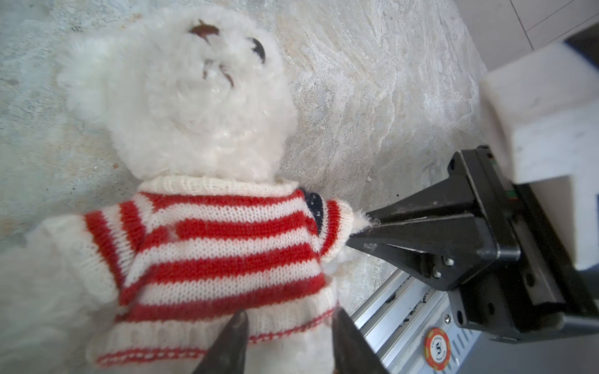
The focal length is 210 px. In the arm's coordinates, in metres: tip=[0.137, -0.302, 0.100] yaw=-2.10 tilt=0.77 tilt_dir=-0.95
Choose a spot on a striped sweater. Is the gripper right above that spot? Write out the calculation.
Striped sweater: at (209, 247)
Going straight down, the gripper lands at: (280, 314)
Offset right in the picture: about -0.034 m
Offset up in the picture: about 0.031 m
Picture right, in the arm's axes = (cos(yaw), sin(yaw)) = (cos(-2.10), sin(-2.10)) = (-0.505, -0.863)
Picture up, in the arm's axes = (-sin(yaw), cos(yaw)) = (0.863, -0.505)
Move = offset right * picture right + offset up * picture up = -0.034 * (-0.505, -0.863) + 0.031 * (0.863, -0.505) = (0.044, 0.014) m
Goal = tip + move = (0.137, -0.302) + (0.044, 0.014) = (0.181, -0.288) m
Length of the move = sqrt(0.044^2 + 0.014^2) = 0.046 m
Lined up (within 0.02 m)? 0.046 >= 0.02, so no
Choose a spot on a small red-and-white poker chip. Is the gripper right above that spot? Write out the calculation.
Small red-and-white poker chip: at (437, 347)
Going straight down, the gripper lands at: (280, 314)
Offset right in the picture: about 0.223 m
Offset up in the picture: about -0.074 m
Picture right, in the arm's axes = (cos(yaw), sin(yaw)) = (cos(-2.10), sin(-2.10)) = (-0.505, -0.863)
Picture up, in the arm's axes = (-sin(yaw), cos(yaw)) = (0.863, -0.505)
Move = offset right * picture right + offset up * picture up = 0.223 * (-0.505, -0.863) + (-0.074) * (0.863, -0.505) = (-0.176, -0.155) m
Goal = tip + move = (0.137, -0.302) + (-0.176, -0.155) = (-0.039, -0.457) m
Length of the move = sqrt((-0.176)^2 + (-0.155)^2) = 0.235 m
Lined up (within 0.02 m)? 0.235 >= 0.02, so no
